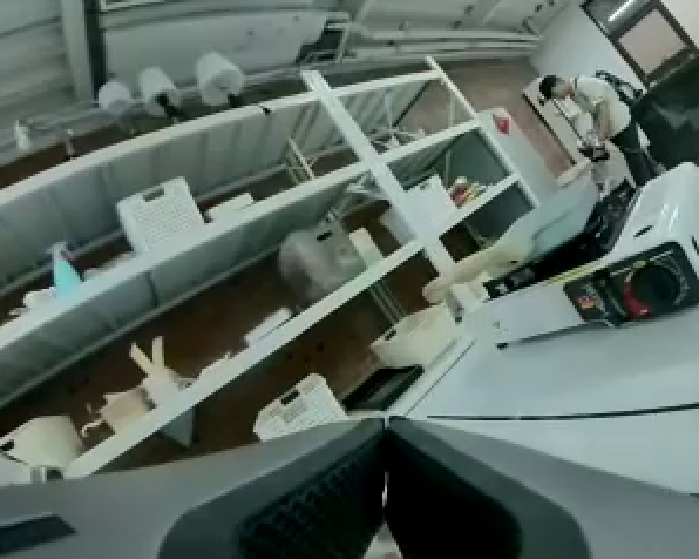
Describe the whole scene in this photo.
A tilted wide-angle view shows a room with long white shelves holding baskets, containers and other items. At the right is a white appliance with a dark knob on a pale surface, and a person in a cap stands in the background. The dark gripper jaws are at the bottom edge.

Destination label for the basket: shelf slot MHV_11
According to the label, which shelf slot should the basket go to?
MHV_11

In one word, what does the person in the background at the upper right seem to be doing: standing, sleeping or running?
Standing

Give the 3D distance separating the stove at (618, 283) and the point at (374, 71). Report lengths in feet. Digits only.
9.8

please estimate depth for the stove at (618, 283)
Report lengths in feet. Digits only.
1.0

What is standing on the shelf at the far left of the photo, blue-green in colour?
A spray bottle

